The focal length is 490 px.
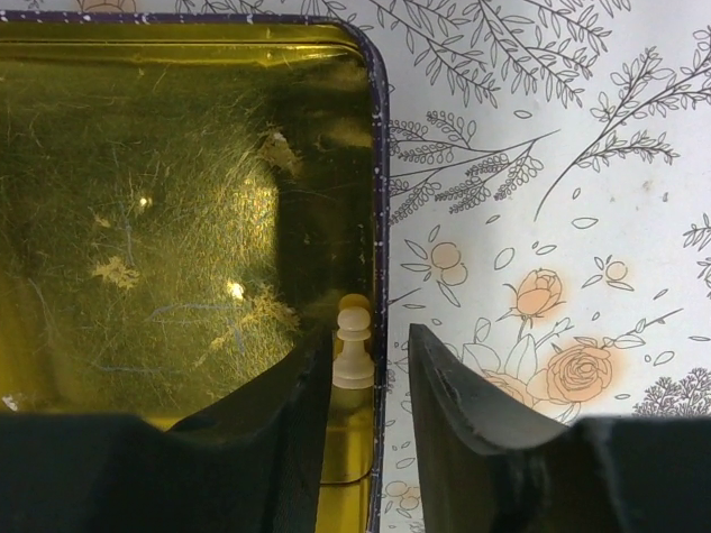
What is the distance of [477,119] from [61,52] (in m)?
0.13

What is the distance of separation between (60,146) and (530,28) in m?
0.16

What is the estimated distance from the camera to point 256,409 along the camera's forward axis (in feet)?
0.26

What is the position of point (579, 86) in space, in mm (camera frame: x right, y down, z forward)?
(73, -59, 156)

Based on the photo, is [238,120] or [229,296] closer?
[238,120]

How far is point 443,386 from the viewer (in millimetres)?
91

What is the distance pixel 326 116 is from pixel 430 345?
82 millimetres

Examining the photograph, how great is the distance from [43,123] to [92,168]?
19mm

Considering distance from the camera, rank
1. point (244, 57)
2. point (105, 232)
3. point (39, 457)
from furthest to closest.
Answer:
point (105, 232)
point (244, 57)
point (39, 457)

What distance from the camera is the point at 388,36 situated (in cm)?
15.3

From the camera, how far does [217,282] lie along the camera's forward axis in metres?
0.17

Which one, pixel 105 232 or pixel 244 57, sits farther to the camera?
pixel 105 232

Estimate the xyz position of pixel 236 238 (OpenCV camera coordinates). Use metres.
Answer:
(-0.041, -0.010, 0.170)

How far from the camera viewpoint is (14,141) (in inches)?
6.35

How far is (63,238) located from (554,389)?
192mm

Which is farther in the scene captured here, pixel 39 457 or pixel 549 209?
pixel 549 209

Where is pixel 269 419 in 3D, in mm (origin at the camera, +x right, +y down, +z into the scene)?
(-13, 23, 74)

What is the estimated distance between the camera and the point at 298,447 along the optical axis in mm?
84

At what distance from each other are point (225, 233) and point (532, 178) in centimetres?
10.8

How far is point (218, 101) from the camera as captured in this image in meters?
0.15

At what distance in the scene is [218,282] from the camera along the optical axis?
0.575ft

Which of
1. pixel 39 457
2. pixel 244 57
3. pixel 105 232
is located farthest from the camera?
pixel 105 232

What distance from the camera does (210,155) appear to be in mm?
161
